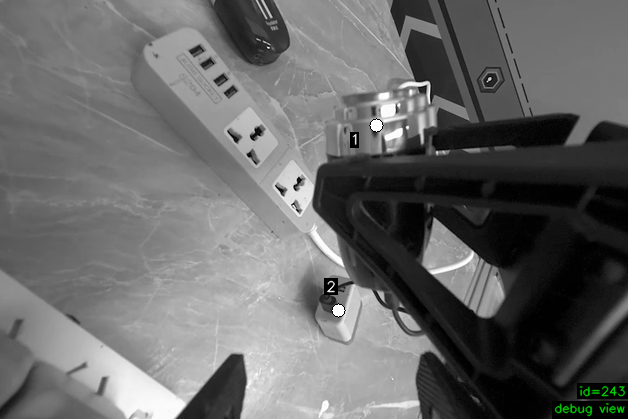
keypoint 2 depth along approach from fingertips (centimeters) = 12
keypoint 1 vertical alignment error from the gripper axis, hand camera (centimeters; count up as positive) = 7
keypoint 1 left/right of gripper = right
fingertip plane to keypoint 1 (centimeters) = 2
